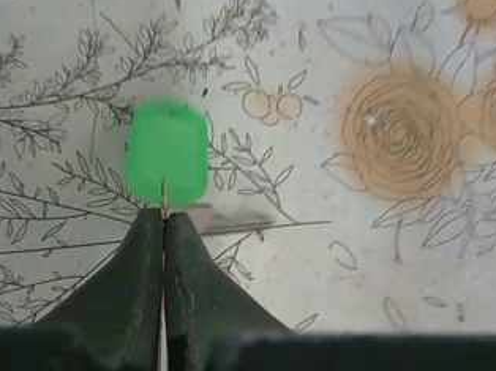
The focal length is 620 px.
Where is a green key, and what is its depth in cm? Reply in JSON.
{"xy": [168, 149], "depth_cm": 16.6}
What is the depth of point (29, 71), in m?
0.19
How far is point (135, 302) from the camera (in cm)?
9.0
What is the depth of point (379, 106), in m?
0.20
